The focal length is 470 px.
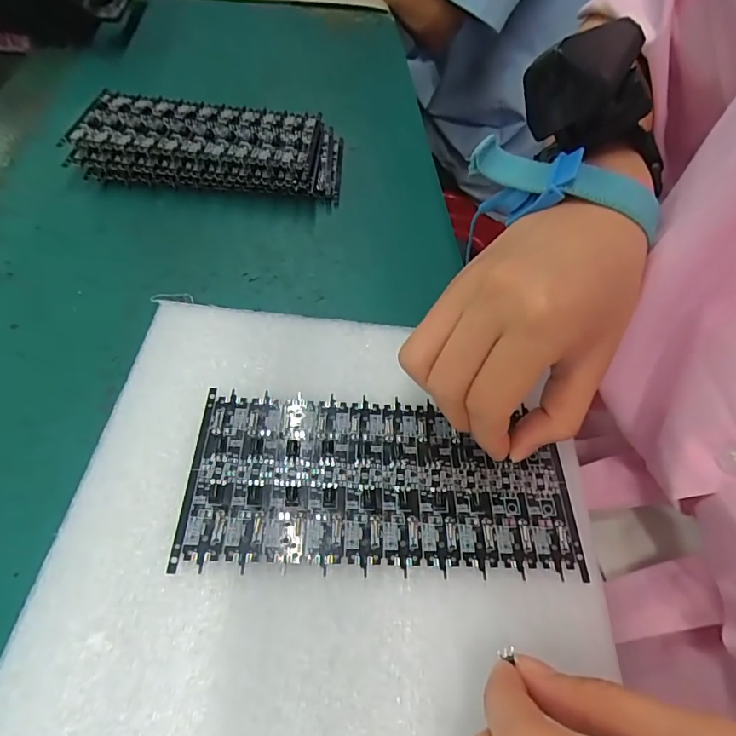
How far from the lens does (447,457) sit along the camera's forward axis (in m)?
0.217

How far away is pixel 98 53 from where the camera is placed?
0.451 meters

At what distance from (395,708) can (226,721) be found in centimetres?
5.7

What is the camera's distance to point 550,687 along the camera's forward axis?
0.484ft

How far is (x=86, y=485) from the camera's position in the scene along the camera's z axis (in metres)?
0.199

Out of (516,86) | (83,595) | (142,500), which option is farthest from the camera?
(516,86)

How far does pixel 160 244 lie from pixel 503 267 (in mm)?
222

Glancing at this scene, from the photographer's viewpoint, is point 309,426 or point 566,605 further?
point 309,426

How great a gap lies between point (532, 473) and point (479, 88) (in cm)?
64.6

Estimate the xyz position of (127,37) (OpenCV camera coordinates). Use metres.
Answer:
(-0.225, -0.308, 0.443)

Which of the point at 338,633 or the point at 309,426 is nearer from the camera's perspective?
the point at 338,633

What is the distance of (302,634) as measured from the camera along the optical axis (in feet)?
0.572

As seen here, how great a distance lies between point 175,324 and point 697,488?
0.253m

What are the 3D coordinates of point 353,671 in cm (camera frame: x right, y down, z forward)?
(-0.5, 10.8, 16.9)

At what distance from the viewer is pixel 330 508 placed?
198mm

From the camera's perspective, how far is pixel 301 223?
32.0 cm

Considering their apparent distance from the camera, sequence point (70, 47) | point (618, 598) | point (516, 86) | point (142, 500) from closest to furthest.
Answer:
point (142, 500), point (618, 598), point (70, 47), point (516, 86)

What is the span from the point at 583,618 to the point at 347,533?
0.096 m

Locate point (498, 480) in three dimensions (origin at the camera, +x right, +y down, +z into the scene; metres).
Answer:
(0.058, 0.050, 0.212)

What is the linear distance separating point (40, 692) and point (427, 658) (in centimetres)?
13.1

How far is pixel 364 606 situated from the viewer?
0.593 ft

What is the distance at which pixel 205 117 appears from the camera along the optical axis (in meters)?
0.343

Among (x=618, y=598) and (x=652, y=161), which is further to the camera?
(x=618, y=598)
